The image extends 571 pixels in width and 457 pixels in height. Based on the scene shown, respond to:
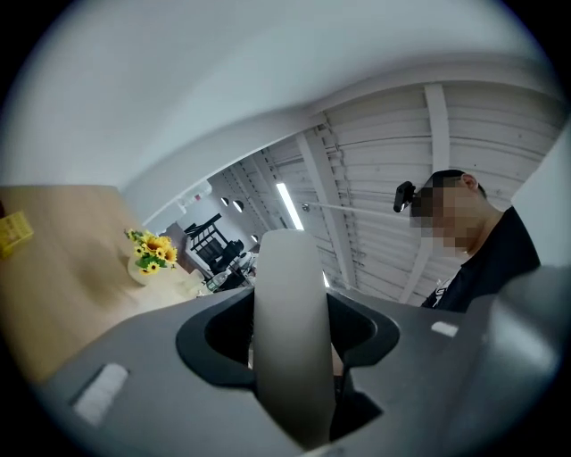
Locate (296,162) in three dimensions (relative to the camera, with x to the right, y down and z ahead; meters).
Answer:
(0.219, -1.310, 2.627)

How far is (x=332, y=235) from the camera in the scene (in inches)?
107.57

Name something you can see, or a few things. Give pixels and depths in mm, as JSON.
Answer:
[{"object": "white handset", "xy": [287, 331], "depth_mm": 67}]

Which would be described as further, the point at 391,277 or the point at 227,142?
the point at 391,277

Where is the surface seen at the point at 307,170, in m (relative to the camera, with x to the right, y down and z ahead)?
(0.429, -1.098, 2.587)

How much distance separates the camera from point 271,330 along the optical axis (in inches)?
2.70

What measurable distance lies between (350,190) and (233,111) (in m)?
2.063

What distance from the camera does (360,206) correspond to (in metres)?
2.177

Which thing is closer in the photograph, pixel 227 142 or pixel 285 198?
pixel 227 142

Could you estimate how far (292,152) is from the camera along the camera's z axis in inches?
99.69

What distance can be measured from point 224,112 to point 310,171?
1613mm

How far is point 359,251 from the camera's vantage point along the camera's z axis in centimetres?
285.3

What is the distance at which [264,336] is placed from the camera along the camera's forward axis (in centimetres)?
6.8

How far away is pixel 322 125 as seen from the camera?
1.688 meters

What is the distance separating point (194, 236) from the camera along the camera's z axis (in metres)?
3.805

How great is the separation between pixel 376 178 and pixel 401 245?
125.9 centimetres

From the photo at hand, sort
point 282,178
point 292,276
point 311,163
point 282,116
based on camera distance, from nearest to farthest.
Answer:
point 292,276, point 282,116, point 311,163, point 282,178

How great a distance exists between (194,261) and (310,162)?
3543 millimetres
